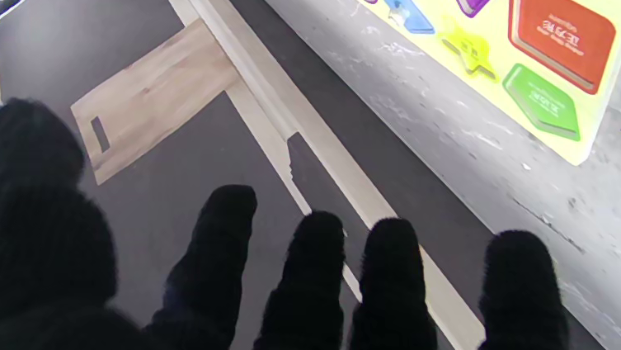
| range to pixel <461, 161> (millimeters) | 414 |
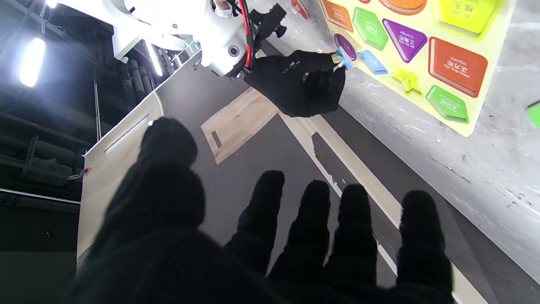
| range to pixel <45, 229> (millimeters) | 2060 |
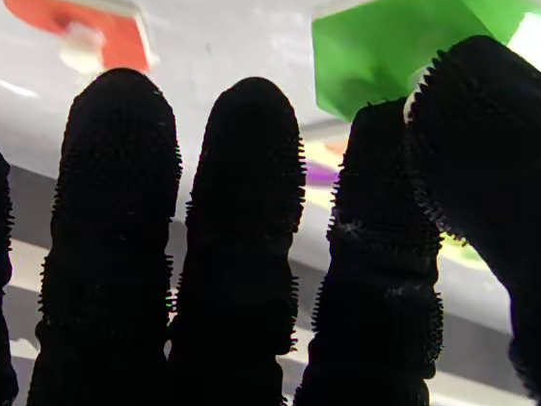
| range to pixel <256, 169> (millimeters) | 93 |
